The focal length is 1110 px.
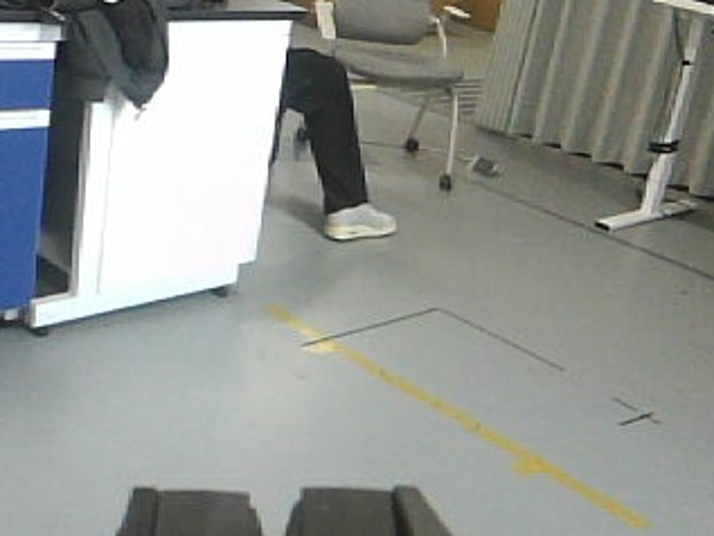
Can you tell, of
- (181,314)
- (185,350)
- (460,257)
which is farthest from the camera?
(460,257)

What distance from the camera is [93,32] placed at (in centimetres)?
225.4

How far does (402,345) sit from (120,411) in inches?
32.37

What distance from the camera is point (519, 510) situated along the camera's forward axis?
7.222 feet

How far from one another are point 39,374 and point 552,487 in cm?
110.1

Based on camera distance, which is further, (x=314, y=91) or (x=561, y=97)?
(x=561, y=97)

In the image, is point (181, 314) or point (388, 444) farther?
point (181, 314)

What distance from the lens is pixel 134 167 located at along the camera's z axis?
99.33 inches

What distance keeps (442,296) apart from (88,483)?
143.5 cm

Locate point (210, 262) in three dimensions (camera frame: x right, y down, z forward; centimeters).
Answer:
(-37.6, -1.4, 283.6)

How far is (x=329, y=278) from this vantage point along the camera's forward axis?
3182 millimetres

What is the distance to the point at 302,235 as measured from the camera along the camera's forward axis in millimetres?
3495

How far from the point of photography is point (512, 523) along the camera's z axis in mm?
2155

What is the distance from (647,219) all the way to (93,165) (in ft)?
8.109

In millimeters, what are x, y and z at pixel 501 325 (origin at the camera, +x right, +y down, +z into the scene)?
(389, 156, 3064)

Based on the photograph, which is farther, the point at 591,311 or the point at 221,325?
the point at 591,311

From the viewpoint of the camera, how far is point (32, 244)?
94.80 inches

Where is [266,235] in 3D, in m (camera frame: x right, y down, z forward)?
(-0.280, -0.101, 3.439)

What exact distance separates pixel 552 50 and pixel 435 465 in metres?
3.077

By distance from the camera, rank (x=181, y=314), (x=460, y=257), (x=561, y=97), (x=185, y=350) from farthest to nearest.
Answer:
(x=561, y=97) > (x=460, y=257) > (x=181, y=314) > (x=185, y=350)

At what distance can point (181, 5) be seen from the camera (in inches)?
96.08

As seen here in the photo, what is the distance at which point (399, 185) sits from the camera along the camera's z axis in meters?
4.180

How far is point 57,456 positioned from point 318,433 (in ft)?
1.813
